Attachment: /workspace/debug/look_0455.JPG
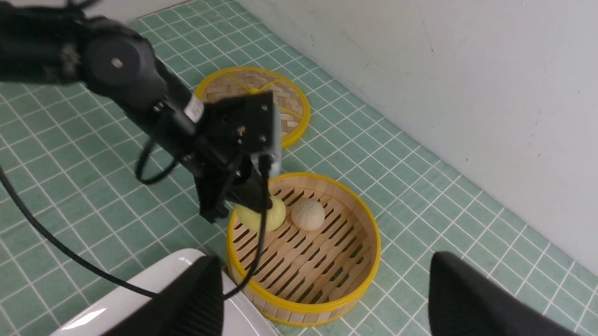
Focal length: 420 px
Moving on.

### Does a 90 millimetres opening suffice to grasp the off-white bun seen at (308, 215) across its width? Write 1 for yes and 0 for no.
1

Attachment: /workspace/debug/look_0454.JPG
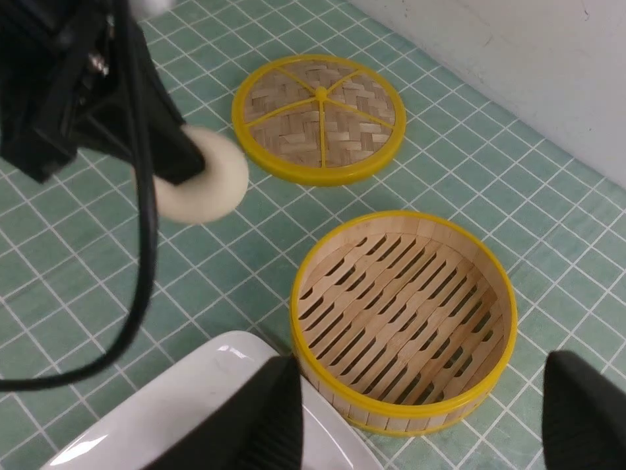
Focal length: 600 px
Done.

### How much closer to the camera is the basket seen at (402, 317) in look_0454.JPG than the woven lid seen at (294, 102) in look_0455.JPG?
222 millimetres

